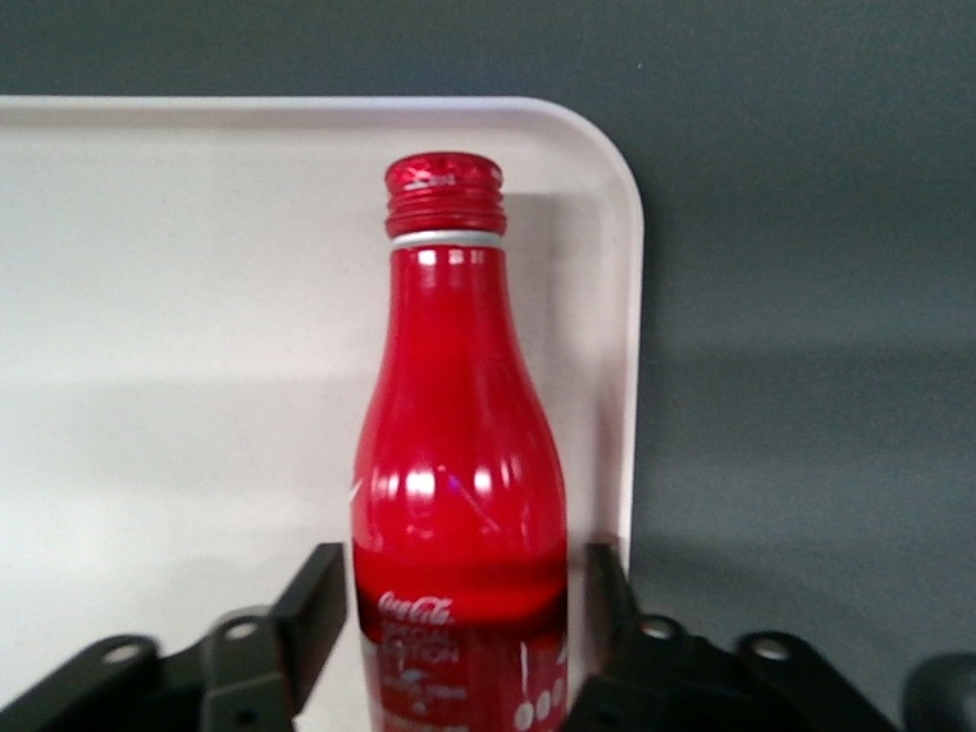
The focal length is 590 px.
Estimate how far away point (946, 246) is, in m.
0.162
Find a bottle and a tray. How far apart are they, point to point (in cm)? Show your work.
Bottle: at (458, 443), depth ≈ 12.7 cm
Tray: at (183, 305), depth ≈ 17.4 cm
Difference in the image plane ≈ 9.1 cm
Depth difference = 17.4 - 12.7 = 4.7 cm
Straight-line distance = √(difference in the image plane² + depth difference²) = √(9.1² + 4.7²) = 10.2 cm
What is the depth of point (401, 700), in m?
0.130
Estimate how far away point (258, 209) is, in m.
0.171
